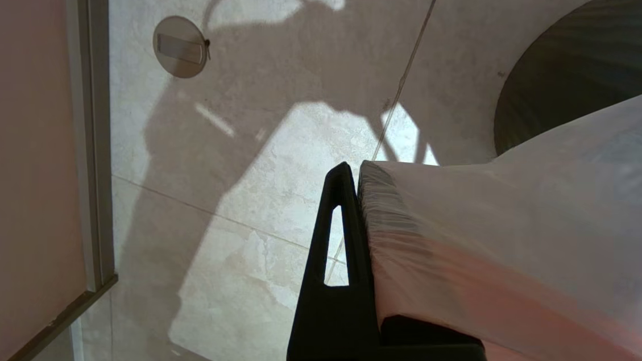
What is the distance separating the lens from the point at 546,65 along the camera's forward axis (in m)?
0.298

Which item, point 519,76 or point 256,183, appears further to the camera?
point 256,183

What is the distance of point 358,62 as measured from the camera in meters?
0.357

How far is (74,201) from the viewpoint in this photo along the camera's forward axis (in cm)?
46.8

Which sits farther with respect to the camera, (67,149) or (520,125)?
(67,149)

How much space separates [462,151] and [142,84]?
361 mm

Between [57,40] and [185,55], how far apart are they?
12.0 cm

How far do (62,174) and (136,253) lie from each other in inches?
5.88

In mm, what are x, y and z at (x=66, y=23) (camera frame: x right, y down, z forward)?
(-255, -158, 375)

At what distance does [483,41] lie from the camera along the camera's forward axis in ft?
1.049

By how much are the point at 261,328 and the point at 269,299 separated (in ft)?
0.183

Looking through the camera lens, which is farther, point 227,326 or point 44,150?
point 227,326

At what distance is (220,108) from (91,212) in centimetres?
23.7

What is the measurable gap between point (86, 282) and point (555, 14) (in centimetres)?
61.8

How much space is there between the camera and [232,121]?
41.9cm

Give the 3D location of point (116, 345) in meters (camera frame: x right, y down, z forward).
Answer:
(-0.346, 0.279, 0.618)

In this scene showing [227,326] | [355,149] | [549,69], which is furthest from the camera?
[227,326]

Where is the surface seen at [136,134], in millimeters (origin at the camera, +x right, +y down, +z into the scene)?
(-229, -57, 462)

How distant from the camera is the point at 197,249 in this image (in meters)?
0.504

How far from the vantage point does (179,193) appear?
480 mm

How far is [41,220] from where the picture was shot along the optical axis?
1.395ft

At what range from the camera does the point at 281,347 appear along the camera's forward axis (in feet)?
1.739

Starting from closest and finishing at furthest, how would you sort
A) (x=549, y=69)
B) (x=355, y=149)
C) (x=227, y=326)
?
(x=549, y=69)
(x=355, y=149)
(x=227, y=326)
